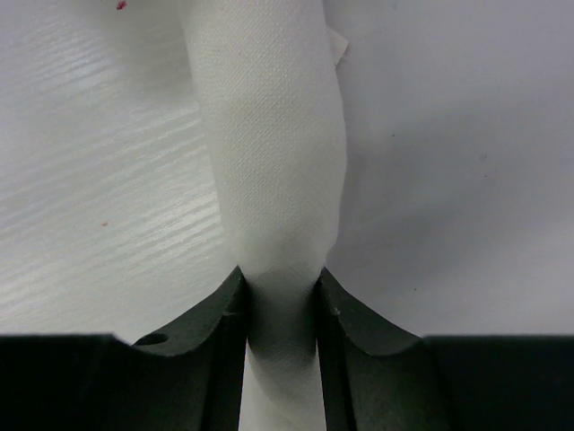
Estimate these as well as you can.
**Question:** From the camera, how far is pixel (x=70, y=241)? Roughly is fine. Tell me briefly.
**Answer:** Estimated at 15 centimeters.

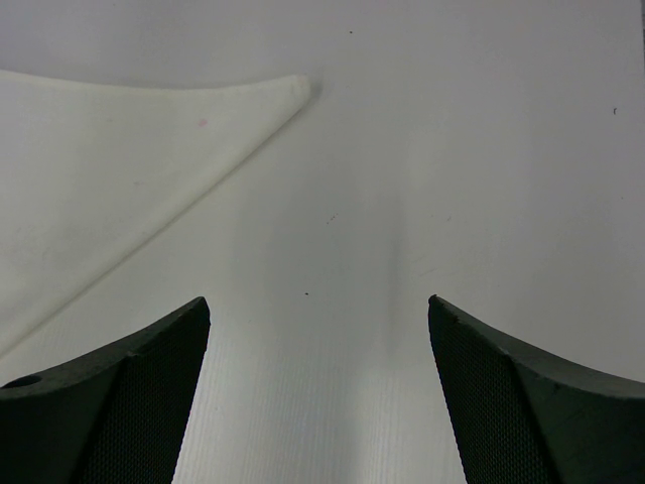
**Question:** From the camera, how far is pixel (x=72, y=208)? Roughly is fine. Tell me briefly.
**Answer:** Estimated at 38 centimeters.

